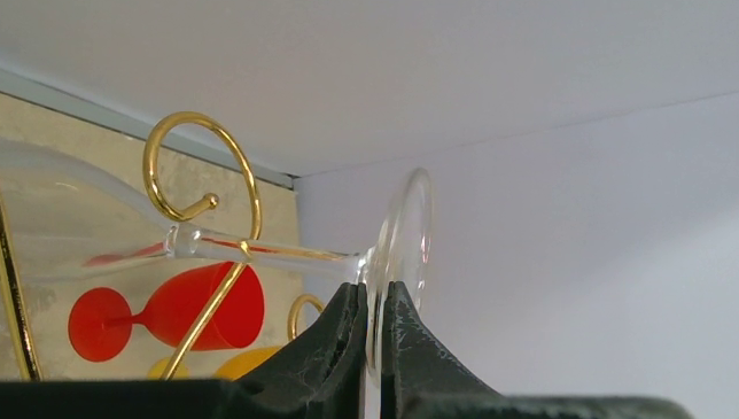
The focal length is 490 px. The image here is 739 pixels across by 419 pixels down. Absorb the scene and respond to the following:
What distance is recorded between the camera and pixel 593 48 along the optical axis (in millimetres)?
549

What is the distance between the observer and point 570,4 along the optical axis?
1.460 ft

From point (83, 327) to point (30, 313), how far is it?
5.4 centimetres

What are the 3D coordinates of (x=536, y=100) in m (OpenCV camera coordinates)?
(0.245, -0.159, 0.705)

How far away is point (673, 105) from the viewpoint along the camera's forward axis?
0.80 m

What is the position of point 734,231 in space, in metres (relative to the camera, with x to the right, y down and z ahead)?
(0.598, 0.036, 0.761)

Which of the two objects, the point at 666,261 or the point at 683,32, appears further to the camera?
the point at 666,261

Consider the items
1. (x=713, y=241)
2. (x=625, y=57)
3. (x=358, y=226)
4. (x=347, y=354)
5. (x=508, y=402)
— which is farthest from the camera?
(x=358, y=226)

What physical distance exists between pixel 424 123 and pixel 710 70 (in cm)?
41.3

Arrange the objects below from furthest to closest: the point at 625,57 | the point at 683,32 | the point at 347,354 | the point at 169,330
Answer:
the point at 625,57 > the point at 683,32 > the point at 169,330 > the point at 347,354

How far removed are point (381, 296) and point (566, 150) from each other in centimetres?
82.4

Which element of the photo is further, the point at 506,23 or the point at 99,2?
the point at 506,23

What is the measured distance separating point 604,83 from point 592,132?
206 millimetres

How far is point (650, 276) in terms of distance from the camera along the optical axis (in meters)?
0.79

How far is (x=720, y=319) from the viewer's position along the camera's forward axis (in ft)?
2.47

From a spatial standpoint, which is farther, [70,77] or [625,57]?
[625,57]

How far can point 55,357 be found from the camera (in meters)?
0.47

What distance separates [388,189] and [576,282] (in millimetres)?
385

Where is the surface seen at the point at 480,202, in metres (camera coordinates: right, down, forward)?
(0.205, -0.013, 0.900)

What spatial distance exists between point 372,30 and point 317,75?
0.356ft

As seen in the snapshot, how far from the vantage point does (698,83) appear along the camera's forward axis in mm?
701

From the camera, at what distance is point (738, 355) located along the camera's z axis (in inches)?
29.09

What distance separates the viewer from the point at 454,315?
0.89m
